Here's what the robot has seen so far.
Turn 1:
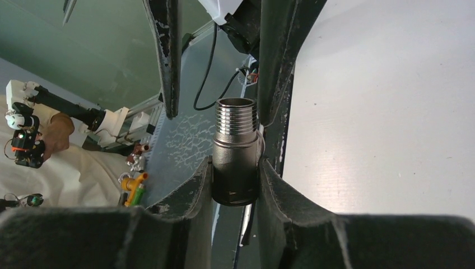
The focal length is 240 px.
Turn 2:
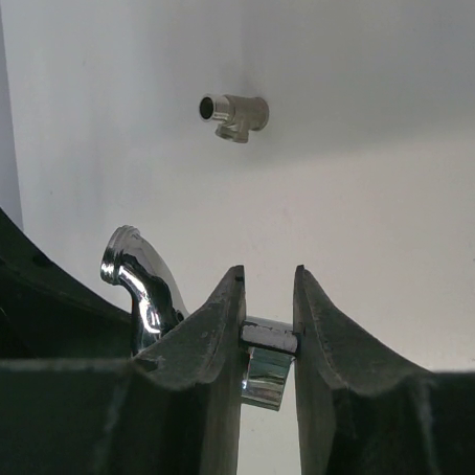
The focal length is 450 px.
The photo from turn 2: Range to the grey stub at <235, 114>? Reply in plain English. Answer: 325mm.
